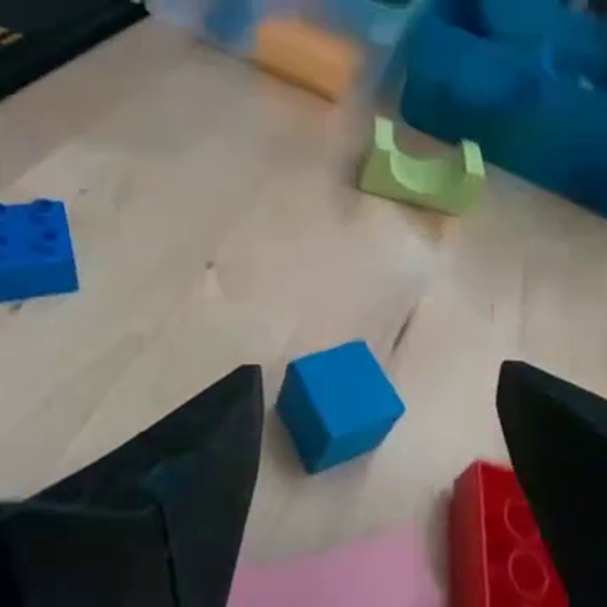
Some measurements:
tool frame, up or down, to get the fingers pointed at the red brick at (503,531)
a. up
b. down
b
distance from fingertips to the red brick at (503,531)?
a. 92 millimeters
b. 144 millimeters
a
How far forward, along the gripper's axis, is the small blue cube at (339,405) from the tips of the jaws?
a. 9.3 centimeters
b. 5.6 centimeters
b
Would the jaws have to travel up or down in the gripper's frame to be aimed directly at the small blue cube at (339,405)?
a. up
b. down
b
